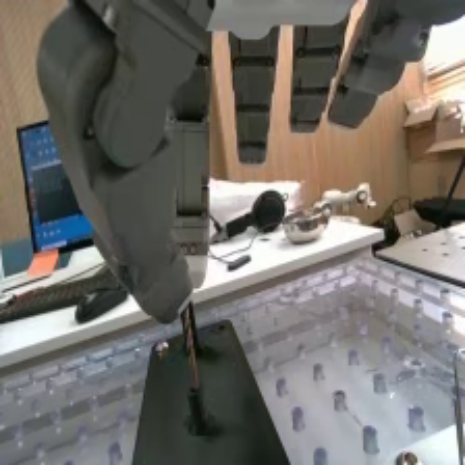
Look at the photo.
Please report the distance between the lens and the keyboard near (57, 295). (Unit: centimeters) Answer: I'd say 73.9 cm.
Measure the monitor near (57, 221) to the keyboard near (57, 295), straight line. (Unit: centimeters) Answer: My estimate is 23.1 cm.
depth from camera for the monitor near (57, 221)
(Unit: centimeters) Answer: Roughly 88.6 cm from the viewpoint.
